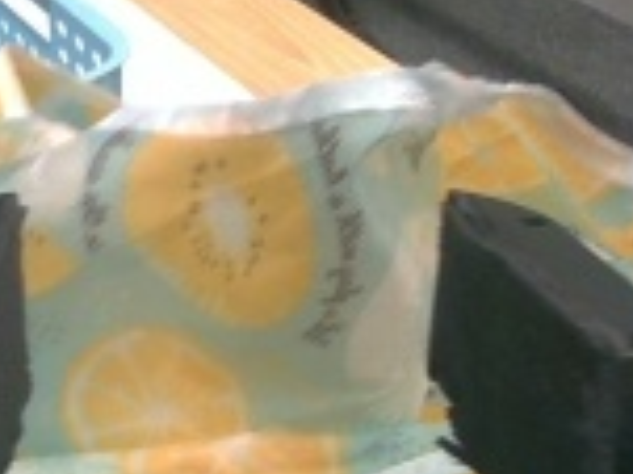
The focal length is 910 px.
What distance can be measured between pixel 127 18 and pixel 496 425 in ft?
1.60

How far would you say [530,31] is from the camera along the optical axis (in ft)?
5.42

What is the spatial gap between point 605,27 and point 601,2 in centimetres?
6.7

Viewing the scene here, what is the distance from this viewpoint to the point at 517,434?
3.44 inches

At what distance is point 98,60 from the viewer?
39.5 centimetres

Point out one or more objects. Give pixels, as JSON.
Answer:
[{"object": "cloth", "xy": [228, 341]}]

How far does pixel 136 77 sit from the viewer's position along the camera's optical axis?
0.50m

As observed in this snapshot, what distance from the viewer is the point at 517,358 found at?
0.09m

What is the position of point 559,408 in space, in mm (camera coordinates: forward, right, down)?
(80, 19, 14)

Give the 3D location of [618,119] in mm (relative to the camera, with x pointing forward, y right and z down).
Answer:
(1518, 458, -184)

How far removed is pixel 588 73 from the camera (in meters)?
1.58

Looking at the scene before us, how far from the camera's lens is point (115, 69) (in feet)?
1.23

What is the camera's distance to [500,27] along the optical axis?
1653 millimetres
